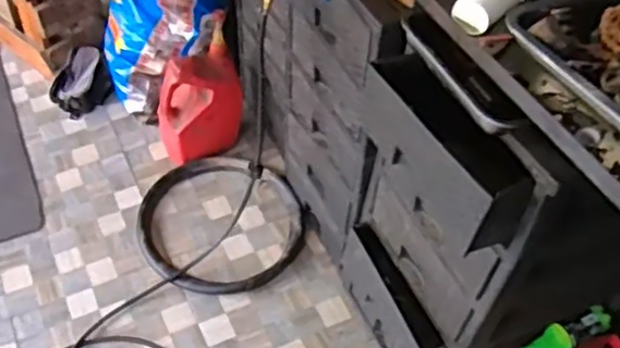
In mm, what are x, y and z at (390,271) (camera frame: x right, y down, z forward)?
(152, 188, 1401)

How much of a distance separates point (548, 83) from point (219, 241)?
0.977 m

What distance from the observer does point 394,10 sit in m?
1.125

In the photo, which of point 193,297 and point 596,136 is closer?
point 596,136

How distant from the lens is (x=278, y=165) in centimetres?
184.3

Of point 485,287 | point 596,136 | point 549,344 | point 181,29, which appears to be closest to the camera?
point 596,136

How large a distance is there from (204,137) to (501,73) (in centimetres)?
105.9

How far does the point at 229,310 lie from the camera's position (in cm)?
159.9

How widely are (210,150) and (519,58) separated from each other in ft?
3.558

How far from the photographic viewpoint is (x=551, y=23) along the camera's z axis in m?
0.847

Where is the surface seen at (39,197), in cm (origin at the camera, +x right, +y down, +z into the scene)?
(-69.2, 6.0, 178.0)

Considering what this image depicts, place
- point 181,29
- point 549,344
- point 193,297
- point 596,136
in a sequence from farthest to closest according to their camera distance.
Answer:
point 181,29 > point 193,297 > point 549,344 > point 596,136

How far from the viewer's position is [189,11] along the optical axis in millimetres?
1793

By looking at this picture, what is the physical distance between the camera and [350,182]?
1447 mm

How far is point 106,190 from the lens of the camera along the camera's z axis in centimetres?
180.8

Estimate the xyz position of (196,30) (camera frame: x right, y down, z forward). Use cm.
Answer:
(-29.6, -36.9, 184.8)

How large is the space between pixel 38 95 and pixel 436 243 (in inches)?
51.79

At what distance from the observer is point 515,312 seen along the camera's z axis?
3.989ft

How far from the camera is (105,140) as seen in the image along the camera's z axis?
1929 mm

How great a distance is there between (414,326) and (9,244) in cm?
98.3

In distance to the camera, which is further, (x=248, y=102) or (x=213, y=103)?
(x=248, y=102)

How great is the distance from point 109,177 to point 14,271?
0.345 meters

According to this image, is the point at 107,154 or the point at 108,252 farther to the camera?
the point at 107,154
